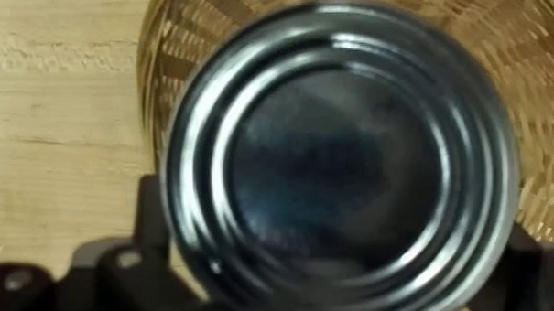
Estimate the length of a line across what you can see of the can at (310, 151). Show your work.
Physical span ≈ 6.4 cm
Endpoints: (198, 69), (485, 279)
Span in the image = √((485 − 198)² + (279 − 69)²) = 356 px
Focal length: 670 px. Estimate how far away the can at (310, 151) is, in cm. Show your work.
Depth = focal length × physical span / span in the image = 670 × 6.4 / 356 = 12.0 cm
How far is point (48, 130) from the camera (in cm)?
35.8
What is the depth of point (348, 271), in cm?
12.4
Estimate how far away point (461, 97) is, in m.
0.12
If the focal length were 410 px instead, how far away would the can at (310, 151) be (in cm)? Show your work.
Depth = focal length × physical span / span in the image = 410 × 6.4 / 356 = 7.4 cm
